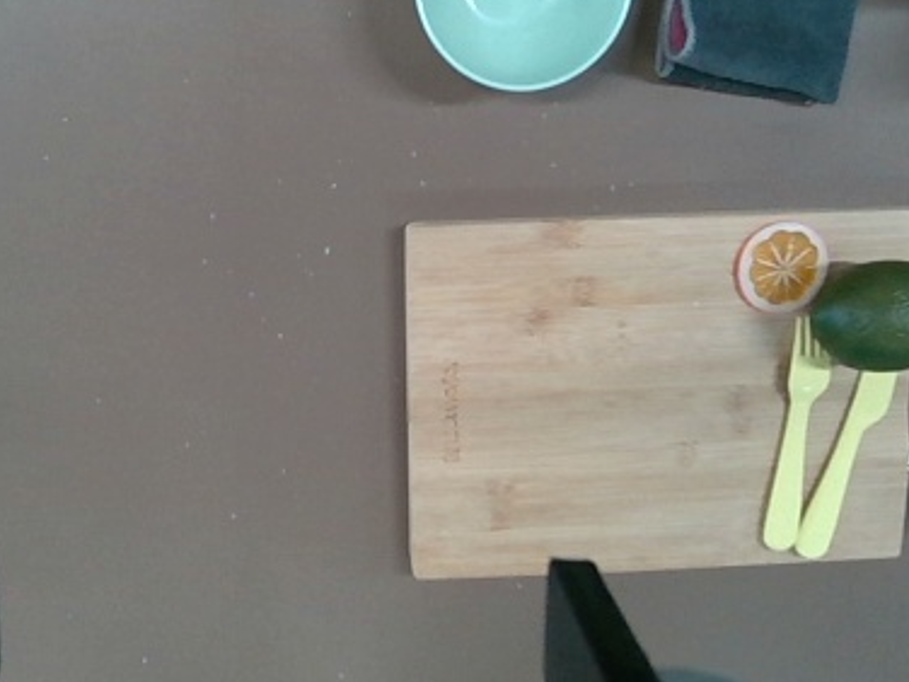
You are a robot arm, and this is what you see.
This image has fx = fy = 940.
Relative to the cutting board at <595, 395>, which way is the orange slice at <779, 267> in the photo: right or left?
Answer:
right
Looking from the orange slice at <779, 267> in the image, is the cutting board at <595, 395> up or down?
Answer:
down
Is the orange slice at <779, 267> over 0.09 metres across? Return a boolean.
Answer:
false
